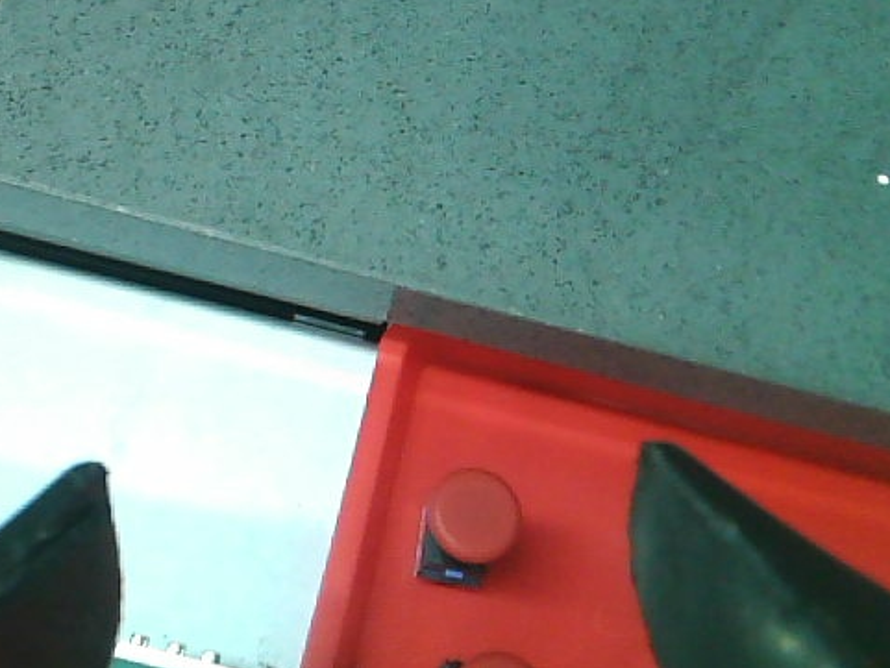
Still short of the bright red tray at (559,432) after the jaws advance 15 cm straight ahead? yes
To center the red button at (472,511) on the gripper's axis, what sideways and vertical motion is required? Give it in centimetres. 3.9 cm to the right, then 15.0 cm down
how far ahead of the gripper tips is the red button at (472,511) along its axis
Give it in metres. 0.215 m
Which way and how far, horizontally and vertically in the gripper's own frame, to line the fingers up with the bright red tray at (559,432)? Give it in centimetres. 9.5 cm to the right, then 17.2 cm down
